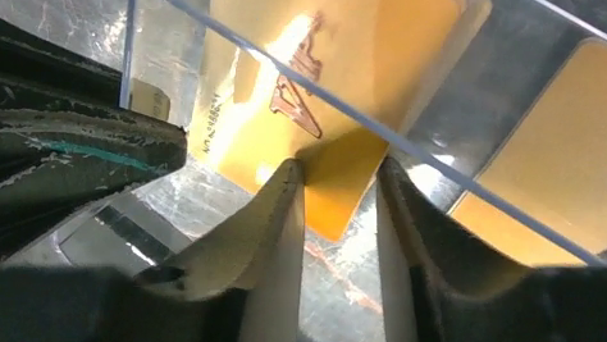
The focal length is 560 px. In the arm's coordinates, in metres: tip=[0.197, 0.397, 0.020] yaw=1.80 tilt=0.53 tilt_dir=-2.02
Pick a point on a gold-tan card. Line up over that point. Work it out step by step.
Gold-tan card: pixel (331, 3)
Where the gripper would land: (341, 168)
Offset right in the image ≈ 0.000 m
Offset up in the image ≈ 0.049 m
Image right, in the arm's axes = (cos(yaw), sin(yaw)) = (cos(1.80), sin(1.80)) = (-0.227, 0.974)
Image up, in the arm's axes = (-sin(yaw), cos(yaw)) = (-0.974, -0.227)
Move = offset right * image right + offset up * image up = 0.000 * (-0.227, 0.974) + 0.049 * (-0.974, -0.227) = (-0.048, -0.011) m
Goal = tip + move = (0.197, 0.397) + (-0.048, -0.011) = (0.149, 0.386) m
Length of the move = sqrt((-0.048)^2 + (-0.011)^2) = 0.049 m
Already lined up (within 0.02 m)? 0.049 >= 0.02, so no
